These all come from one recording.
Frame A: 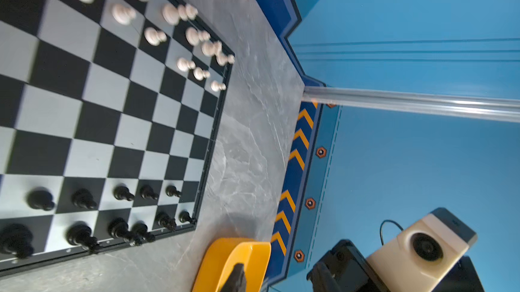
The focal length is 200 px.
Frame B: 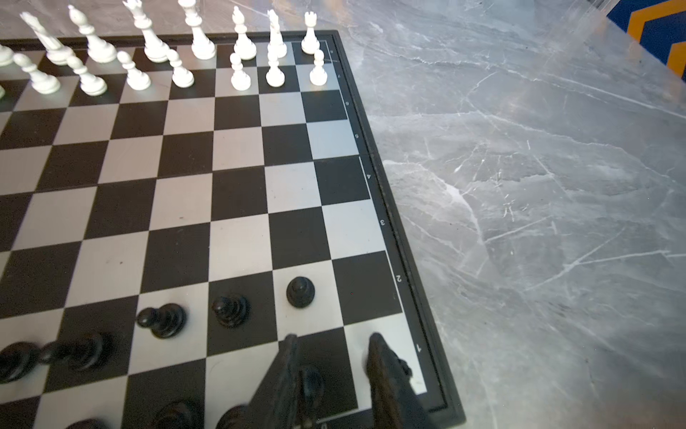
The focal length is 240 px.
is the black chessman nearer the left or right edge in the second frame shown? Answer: Left
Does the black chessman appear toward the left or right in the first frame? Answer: Left
